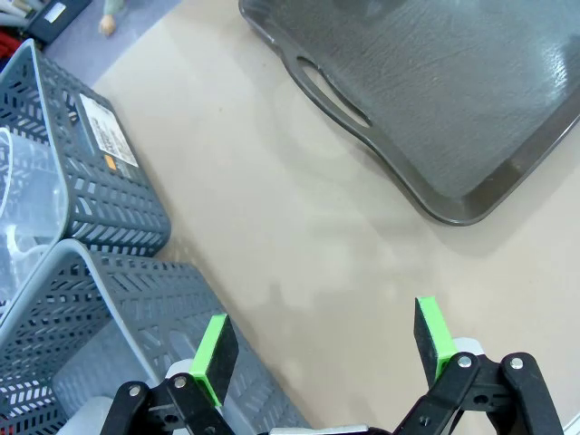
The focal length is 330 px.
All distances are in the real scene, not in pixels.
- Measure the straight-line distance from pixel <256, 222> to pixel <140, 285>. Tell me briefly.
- About 110 millimeters.
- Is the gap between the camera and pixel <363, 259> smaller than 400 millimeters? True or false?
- true
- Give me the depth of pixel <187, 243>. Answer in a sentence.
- It's 275 millimeters away.
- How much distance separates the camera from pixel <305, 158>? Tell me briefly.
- Looks like 257 millimeters.
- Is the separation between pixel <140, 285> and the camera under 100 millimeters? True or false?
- false
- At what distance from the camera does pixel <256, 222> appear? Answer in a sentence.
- Its depth is about 262 millimeters.
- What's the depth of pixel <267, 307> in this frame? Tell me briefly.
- Roughly 253 millimeters from the viewpoint.
